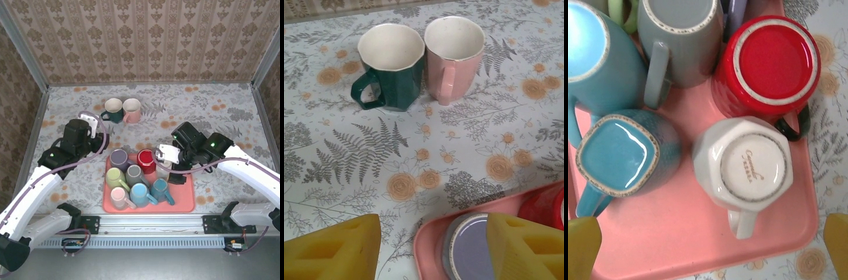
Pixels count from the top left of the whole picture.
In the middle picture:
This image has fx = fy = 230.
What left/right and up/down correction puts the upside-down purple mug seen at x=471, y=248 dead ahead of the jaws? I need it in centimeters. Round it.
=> right: 4 / down: 11
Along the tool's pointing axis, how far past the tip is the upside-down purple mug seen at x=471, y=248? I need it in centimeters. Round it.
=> 8
